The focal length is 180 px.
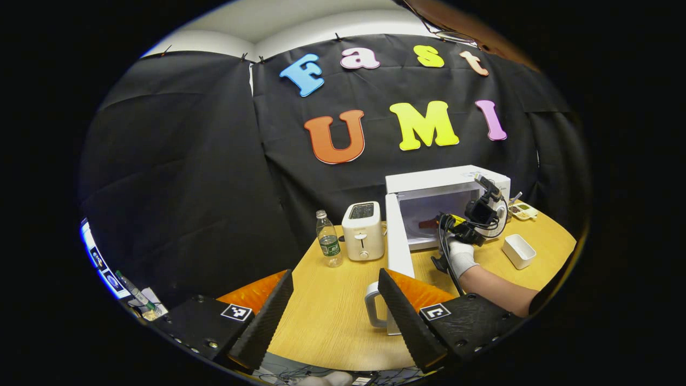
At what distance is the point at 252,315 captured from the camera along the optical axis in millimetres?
59

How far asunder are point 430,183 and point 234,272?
2.976 ft

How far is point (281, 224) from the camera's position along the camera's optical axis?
87.2 centimetres

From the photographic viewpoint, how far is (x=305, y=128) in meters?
0.819

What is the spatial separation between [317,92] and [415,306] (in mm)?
991

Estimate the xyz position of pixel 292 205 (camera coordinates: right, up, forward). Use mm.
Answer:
(-276, -76, 906)

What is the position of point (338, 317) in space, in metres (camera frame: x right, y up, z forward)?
(-0.008, -0.333, 0.308)

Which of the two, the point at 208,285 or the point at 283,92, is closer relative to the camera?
the point at 208,285

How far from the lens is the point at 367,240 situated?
499 millimetres

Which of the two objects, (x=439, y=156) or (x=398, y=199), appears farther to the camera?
(x=439, y=156)

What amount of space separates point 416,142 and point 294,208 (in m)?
0.751

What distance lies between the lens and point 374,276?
43.8cm

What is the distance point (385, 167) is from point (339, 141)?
0.884 feet

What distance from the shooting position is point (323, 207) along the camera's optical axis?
2.942ft

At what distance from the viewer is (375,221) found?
49.0 centimetres

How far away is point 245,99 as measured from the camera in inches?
27.16

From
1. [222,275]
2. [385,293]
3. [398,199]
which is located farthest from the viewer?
[222,275]

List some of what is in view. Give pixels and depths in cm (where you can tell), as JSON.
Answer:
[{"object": "clear water bottle", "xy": [329, 240]}, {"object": "white rectangular container", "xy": [518, 250]}, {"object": "white microwave", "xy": [447, 180], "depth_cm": 45.3}, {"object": "white toaster", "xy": [363, 230], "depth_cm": 49.2}]
